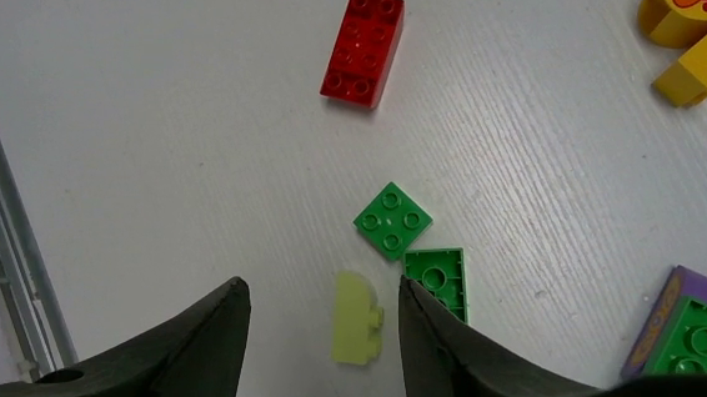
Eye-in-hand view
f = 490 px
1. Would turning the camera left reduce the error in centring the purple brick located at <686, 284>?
no
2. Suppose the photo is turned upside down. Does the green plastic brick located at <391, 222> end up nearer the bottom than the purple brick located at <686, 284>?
yes
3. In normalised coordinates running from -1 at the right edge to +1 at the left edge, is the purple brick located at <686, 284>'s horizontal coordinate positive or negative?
negative
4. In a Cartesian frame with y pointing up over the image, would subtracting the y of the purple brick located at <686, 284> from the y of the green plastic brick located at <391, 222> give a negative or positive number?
positive
